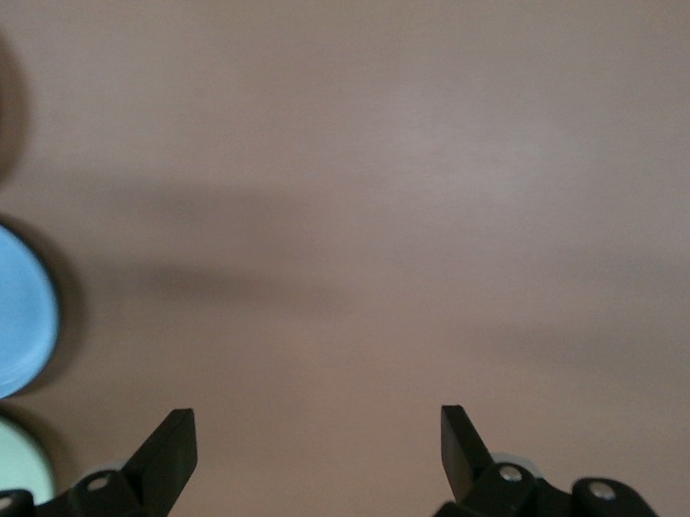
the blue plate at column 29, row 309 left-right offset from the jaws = 304 mm left
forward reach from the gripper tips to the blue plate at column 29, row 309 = 251 mm
